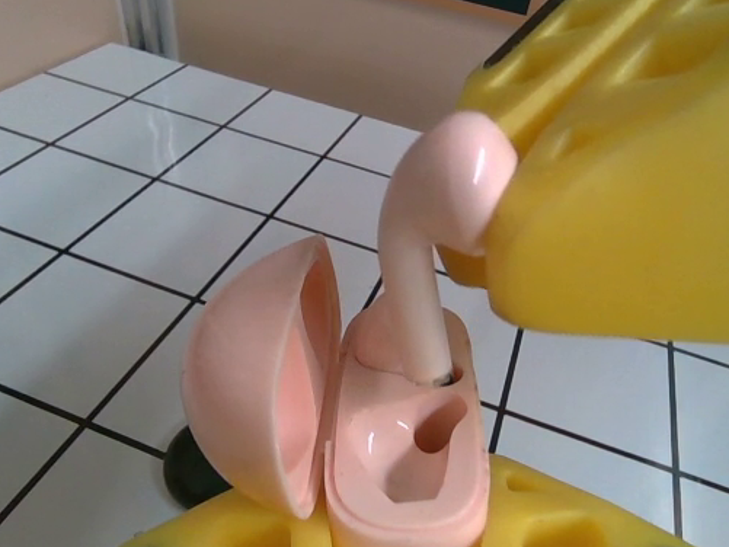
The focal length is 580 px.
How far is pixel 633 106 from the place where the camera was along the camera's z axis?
2.21 inches

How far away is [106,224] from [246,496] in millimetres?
386

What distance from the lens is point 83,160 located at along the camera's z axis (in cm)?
46.8

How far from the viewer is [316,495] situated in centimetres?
7.1

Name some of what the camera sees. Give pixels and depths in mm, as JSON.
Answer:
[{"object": "open charging case", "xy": [406, 467], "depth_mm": 75}, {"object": "pale pink earbud", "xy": [427, 242], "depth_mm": 66}]

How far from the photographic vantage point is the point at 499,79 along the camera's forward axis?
0.278 feet

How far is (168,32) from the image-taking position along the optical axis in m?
0.669

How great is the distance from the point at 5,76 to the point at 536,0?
0.492m

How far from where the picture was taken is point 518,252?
0.193 feet

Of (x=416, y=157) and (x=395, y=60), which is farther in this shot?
(x=395, y=60)

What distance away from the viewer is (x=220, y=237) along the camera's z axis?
16.38 inches

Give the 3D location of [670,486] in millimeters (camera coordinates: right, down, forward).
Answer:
(166, 116, 302)

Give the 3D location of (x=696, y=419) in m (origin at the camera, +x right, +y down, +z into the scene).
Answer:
(0.201, 0.089, 0.337)

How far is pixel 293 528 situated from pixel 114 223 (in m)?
0.394

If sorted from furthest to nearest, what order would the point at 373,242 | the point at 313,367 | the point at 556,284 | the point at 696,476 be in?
the point at 373,242 → the point at 696,476 → the point at 313,367 → the point at 556,284

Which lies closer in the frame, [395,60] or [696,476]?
[696,476]

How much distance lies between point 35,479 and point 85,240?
178 mm

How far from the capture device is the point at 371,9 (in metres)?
0.580
